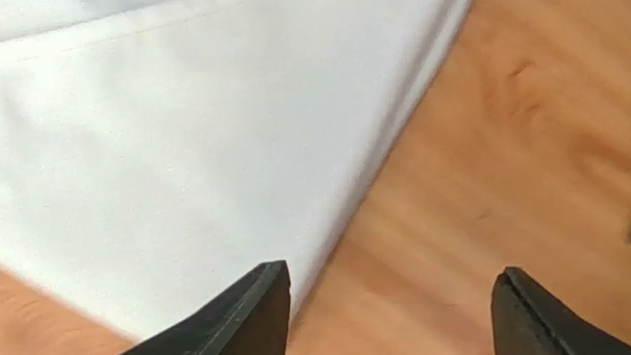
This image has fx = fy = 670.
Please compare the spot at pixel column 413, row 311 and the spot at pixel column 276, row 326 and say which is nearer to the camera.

spot at pixel column 276, row 326

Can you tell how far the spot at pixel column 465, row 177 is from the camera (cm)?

27.9

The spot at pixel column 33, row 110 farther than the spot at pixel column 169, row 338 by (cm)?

18.0

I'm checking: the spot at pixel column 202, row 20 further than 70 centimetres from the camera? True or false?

false

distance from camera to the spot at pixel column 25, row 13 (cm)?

28.3

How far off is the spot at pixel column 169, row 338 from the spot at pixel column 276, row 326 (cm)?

3.7

